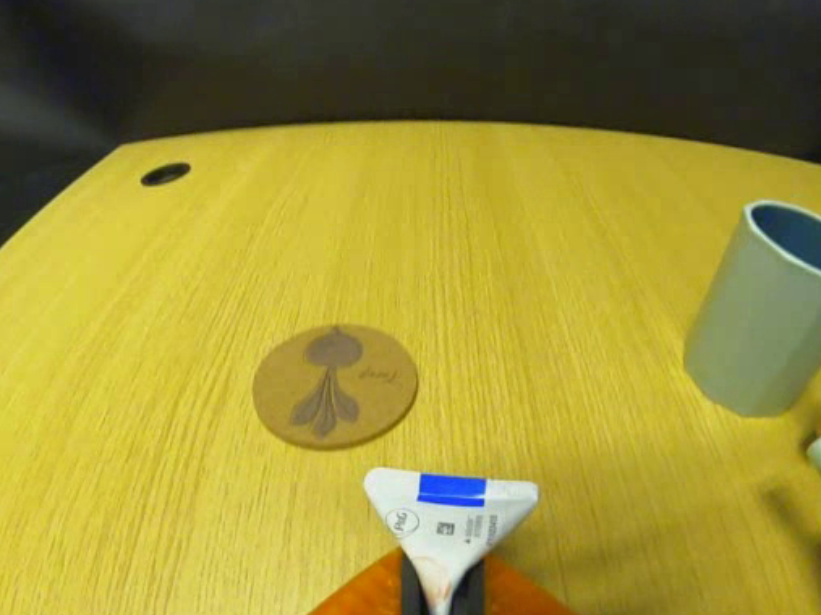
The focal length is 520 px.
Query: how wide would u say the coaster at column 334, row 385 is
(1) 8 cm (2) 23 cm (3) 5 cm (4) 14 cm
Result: 1
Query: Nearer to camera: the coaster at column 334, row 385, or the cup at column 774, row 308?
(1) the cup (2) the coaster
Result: 1
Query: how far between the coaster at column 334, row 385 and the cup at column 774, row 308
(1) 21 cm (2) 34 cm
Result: 1
